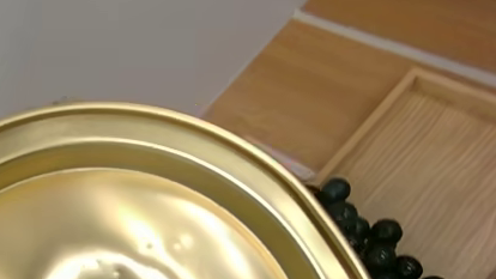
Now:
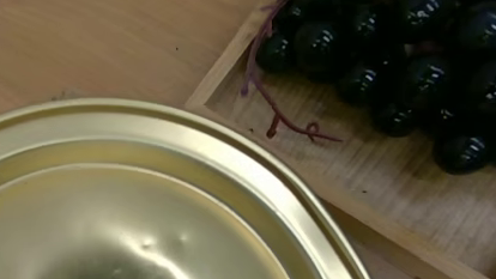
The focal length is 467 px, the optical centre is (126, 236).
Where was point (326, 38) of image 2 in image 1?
hidden
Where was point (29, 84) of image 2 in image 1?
hidden
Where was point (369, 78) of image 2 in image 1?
hidden
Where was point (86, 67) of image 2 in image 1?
hidden
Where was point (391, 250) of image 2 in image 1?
out of view
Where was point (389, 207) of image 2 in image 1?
out of view
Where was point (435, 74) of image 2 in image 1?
hidden
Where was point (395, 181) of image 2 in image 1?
out of view
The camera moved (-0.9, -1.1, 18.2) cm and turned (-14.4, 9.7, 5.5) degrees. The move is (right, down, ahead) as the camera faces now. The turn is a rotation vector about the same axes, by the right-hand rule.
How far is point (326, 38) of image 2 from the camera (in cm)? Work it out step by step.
In image 1: hidden, so can't triangulate
Depth by eye: about 18.8 cm
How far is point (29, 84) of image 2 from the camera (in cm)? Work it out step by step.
In image 1: hidden, so can't triangulate
Depth by eye: about 26.7 cm
